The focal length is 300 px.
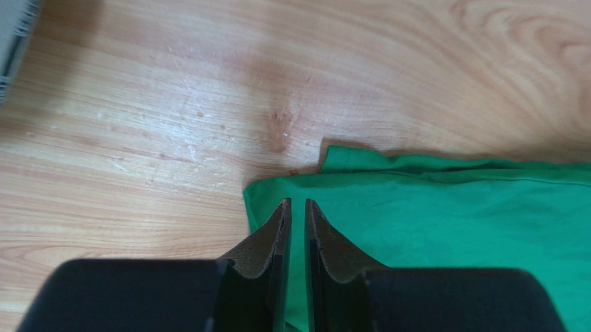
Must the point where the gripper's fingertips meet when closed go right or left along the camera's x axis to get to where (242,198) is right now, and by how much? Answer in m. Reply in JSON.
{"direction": "left", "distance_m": 0.035}

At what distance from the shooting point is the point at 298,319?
231 mm

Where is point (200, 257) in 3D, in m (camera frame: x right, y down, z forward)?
(-0.067, 0.060, 0.203)

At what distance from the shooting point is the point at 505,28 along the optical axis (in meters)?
0.165

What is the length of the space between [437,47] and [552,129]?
0.108 meters

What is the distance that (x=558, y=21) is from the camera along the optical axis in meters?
0.168

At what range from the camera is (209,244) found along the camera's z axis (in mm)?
199

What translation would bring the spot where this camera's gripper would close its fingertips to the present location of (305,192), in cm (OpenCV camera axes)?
(0.5, -0.4, 3.4)

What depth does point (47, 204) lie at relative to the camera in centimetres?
17.1

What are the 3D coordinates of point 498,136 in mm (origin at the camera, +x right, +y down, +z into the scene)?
(130, -21, 195)

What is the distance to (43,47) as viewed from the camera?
0.454 ft

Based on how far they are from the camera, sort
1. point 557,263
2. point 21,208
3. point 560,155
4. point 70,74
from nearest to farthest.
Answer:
1. point 70,74
2. point 21,208
3. point 560,155
4. point 557,263

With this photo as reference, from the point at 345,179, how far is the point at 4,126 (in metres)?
0.182

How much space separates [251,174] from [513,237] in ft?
0.686

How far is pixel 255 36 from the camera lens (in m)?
0.149

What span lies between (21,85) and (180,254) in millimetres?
125

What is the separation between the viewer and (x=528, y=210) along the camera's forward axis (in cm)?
21.7

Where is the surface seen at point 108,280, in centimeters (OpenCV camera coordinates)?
(-2.0, 1.2, 3.2)

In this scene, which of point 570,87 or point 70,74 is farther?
point 570,87

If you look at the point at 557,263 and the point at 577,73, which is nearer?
the point at 577,73

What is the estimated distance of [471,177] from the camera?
0.633ft

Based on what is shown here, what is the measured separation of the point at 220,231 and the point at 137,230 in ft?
0.165

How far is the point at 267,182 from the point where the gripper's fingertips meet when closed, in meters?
0.040

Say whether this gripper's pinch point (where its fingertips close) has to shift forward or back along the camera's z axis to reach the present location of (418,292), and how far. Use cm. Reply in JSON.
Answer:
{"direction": "back", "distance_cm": 11.8}

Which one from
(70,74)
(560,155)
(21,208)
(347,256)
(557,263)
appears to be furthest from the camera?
(557,263)

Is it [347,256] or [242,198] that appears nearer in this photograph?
[347,256]

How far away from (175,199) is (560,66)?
0.247 meters
